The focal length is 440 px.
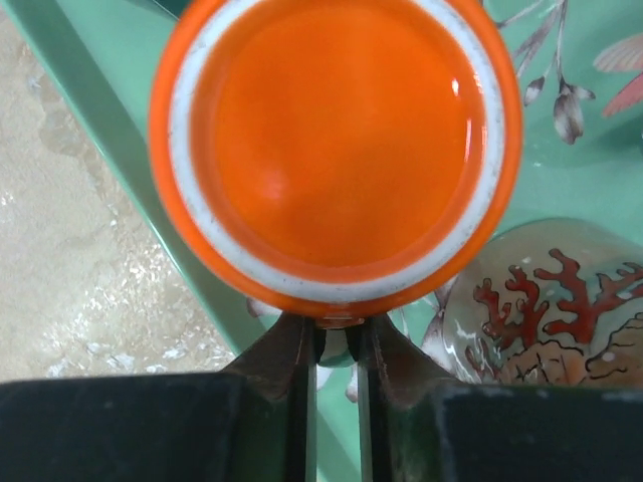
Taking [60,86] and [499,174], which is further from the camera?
[60,86]

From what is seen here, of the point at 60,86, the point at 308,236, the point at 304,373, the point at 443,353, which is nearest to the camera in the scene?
the point at 304,373

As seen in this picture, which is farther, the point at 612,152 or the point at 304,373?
the point at 612,152

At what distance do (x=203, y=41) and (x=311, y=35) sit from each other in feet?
0.081

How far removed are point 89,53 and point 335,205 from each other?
0.429 feet

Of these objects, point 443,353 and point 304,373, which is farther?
point 443,353

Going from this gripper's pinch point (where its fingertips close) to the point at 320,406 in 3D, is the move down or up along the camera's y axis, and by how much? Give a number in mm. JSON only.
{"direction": "down", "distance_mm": 50}

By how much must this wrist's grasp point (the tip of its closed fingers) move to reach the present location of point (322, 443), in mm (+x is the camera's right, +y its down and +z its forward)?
(-5, 68, 57)

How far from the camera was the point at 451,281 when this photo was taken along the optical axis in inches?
7.38

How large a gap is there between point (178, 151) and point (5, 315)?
0.161 meters

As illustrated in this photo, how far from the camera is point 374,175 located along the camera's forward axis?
0.351 feet

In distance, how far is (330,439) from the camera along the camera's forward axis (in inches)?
8.12

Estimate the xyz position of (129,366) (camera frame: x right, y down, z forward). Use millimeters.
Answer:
(-90, 59, 207)

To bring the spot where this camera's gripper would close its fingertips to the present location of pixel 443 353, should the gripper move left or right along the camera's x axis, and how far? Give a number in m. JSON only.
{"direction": "right", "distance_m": 0.049}

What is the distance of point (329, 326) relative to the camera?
0.117 metres

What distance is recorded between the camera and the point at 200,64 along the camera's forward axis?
0.328 ft

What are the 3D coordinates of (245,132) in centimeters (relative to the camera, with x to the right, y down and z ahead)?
(-1.8, -2.6, 10.7)

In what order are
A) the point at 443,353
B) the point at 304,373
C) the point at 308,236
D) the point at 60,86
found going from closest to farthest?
the point at 304,373
the point at 308,236
the point at 60,86
the point at 443,353

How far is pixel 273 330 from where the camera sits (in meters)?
0.105

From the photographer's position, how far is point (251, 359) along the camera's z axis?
0.087 m

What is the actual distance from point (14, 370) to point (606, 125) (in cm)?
28.4

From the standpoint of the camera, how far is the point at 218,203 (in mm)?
106

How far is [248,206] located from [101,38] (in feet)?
0.377

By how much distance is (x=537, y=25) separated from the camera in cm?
16.3

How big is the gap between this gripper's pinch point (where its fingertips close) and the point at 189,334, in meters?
0.087

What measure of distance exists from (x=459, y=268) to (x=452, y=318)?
8.9cm

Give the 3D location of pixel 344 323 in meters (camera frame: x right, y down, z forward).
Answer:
(0.006, 0.022, 0.116)
